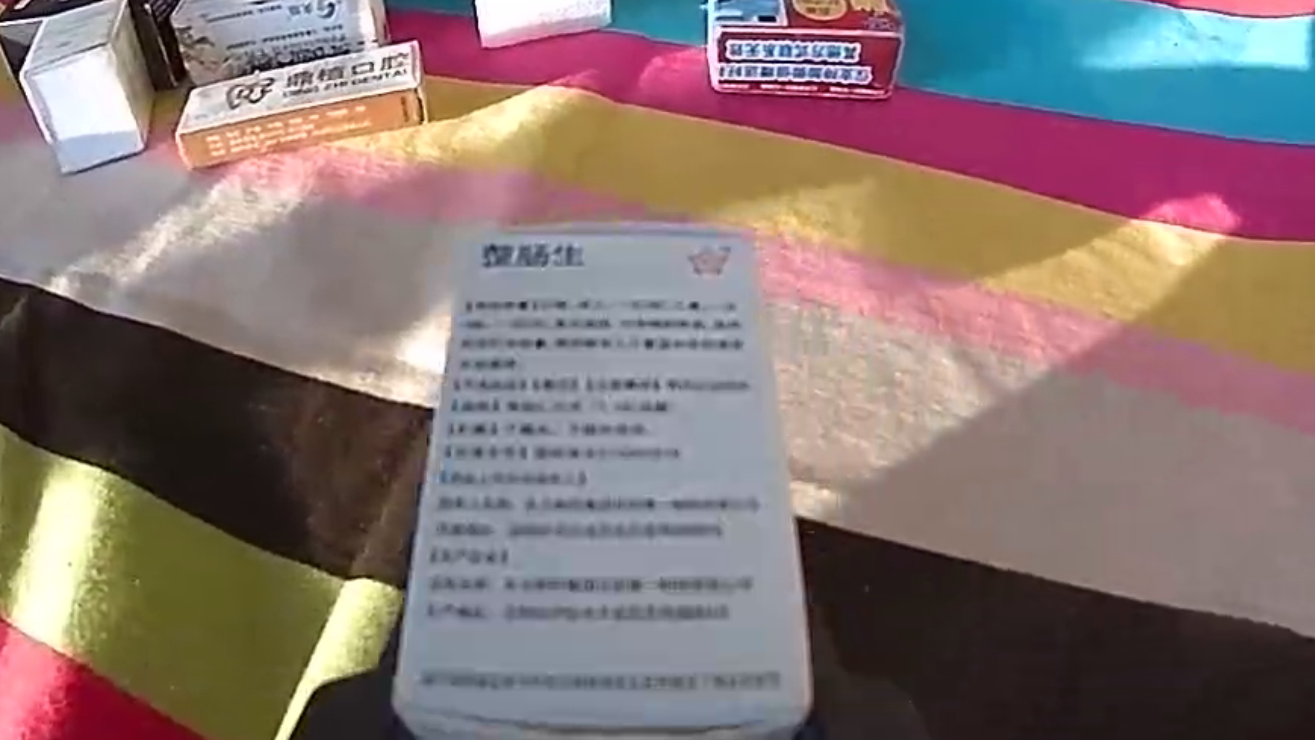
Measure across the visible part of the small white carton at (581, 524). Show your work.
Real span ~ 3.9 cm
Endpoints: (418, 524), (793, 524)
Span in pixels = 793 - 418 = 375 px
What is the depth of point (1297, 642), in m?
0.15
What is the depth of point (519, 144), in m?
0.27
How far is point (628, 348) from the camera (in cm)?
10.9
